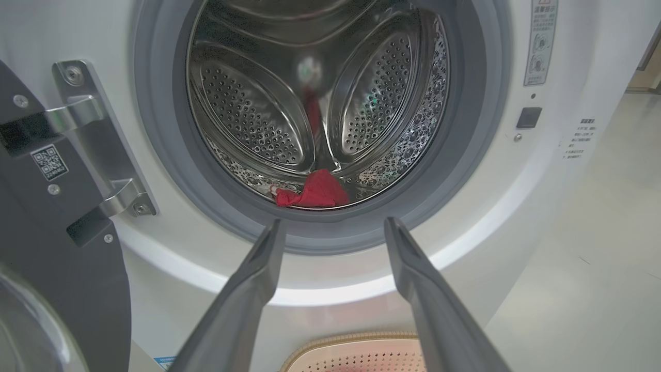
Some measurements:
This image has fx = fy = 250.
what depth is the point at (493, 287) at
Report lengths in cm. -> roughly 37.6 cm
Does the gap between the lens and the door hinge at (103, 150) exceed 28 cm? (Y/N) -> N
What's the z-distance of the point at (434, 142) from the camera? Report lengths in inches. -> roughly 11.6 in
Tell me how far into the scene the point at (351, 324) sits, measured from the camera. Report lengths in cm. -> roughly 37.1 cm
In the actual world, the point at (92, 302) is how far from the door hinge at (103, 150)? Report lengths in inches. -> roughly 4.6 in
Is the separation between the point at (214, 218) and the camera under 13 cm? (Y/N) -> N
